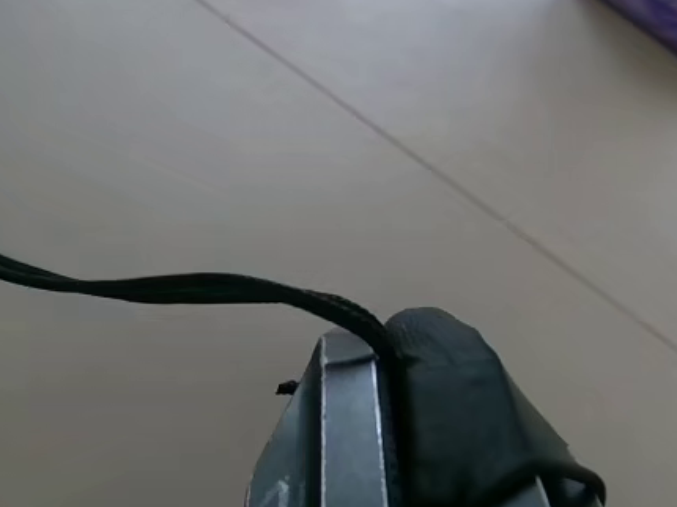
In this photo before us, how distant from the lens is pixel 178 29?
22.0 centimetres

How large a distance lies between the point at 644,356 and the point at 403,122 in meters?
0.111

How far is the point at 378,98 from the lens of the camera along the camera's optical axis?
0.747 ft

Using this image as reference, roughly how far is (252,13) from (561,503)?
0.725 feet

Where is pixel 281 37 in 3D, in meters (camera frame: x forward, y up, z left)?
(0.235, 0.080, 0.021)

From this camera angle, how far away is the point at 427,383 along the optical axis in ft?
0.229

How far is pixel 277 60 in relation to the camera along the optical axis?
225 mm

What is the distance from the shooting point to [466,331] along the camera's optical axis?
79mm

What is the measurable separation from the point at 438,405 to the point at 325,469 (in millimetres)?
15

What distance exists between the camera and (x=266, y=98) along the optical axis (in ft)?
0.690

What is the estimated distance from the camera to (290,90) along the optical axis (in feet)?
0.710

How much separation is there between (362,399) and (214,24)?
194 mm

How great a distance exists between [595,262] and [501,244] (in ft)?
0.117

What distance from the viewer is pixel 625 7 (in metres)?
0.359

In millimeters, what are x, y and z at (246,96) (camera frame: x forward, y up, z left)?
(208, 51, 30)

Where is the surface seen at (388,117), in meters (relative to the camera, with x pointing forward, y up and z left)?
(0.222, 0.048, -0.017)

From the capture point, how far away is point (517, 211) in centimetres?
21.3
